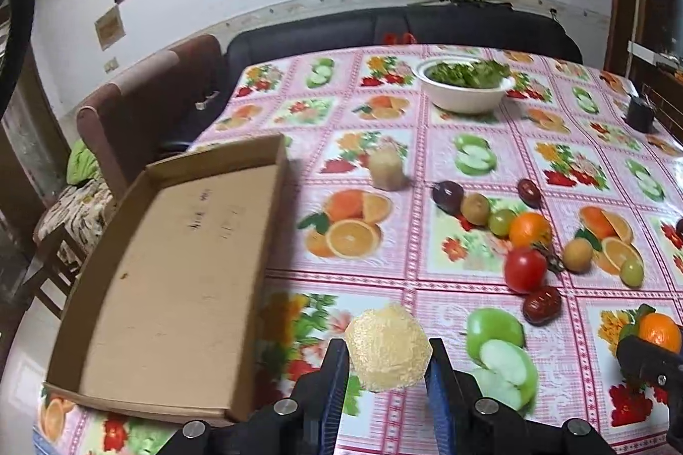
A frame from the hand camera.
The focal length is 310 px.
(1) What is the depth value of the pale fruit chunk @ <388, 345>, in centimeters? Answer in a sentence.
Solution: Along the camera's viewing axis, the pale fruit chunk @ <388, 345> is 10.3 cm out.
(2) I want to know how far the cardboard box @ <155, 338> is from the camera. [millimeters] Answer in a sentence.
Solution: The distance between the lens and the cardboard box @ <155, 338> is 191 mm.
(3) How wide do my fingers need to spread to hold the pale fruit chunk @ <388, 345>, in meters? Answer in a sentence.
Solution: In reality, the pale fruit chunk @ <388, 345> is 0.027 m wide.
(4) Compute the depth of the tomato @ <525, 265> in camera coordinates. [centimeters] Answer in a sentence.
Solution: The tomato @ <525, 265> appears at a camera distance of 19.2 cm.
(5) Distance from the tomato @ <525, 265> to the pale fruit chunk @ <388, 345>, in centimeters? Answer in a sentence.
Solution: The tomato @ <525, 265> lies at a distance from the pale fruit chunk @ <388, 345> of about 13.1 cm.
